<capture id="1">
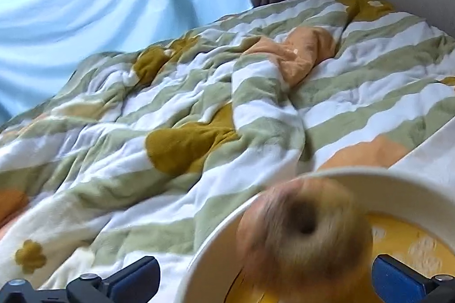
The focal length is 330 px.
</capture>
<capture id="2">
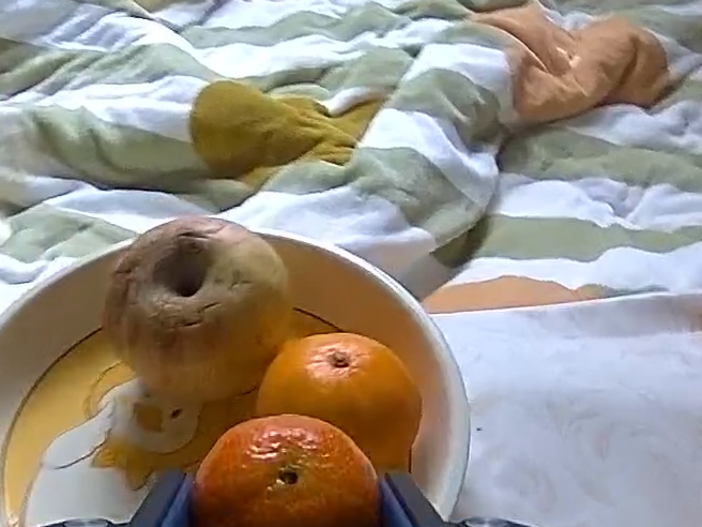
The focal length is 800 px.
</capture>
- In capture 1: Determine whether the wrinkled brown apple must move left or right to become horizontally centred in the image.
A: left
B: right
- A: left
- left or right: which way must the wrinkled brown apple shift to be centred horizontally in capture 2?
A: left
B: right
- B: right
